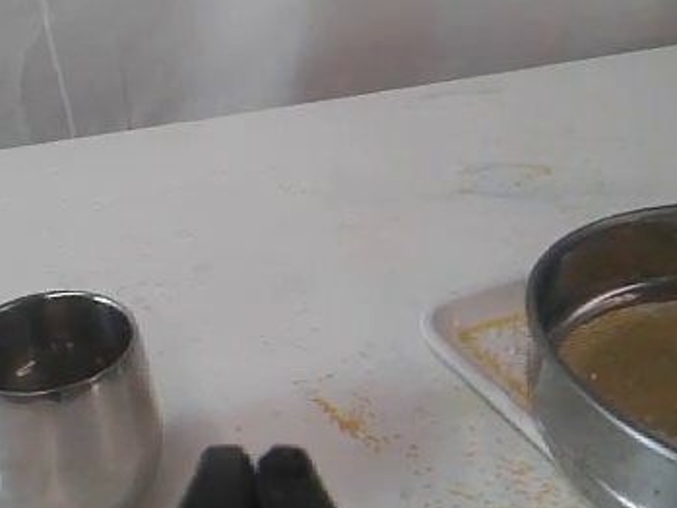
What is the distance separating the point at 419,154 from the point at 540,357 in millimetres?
311

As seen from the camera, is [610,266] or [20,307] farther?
[610,266]

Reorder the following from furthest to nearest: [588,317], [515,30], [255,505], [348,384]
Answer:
[515,30]
[588,317]
[348,384]
[255,505]

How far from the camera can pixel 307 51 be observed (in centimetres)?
79.3

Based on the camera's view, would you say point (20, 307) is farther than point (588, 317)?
No

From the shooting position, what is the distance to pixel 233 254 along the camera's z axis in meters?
0.544

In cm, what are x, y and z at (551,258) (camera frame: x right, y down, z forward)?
(9.5, 0.2, 44.2)

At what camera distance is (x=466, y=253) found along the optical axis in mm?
545

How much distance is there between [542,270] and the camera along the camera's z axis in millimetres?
432

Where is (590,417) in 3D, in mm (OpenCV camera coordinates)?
(86, 56, 339)

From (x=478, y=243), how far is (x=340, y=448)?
0.196 metres

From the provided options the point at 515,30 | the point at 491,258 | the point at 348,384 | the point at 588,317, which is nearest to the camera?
the point at 348,384

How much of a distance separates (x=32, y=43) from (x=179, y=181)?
19.8 centimetres

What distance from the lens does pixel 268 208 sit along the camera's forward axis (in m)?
0.596

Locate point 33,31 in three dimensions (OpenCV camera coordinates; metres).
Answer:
(-0.235, -0.172, 0.722)

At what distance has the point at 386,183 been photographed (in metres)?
0.624

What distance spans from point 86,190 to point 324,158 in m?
0.164

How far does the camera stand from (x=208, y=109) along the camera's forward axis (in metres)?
0.793

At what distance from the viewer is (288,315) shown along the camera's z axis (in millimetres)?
490

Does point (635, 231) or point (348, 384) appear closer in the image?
point (348, 384)

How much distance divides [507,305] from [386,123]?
254 mm

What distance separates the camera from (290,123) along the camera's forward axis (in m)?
0.716

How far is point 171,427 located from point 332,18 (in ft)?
1.530
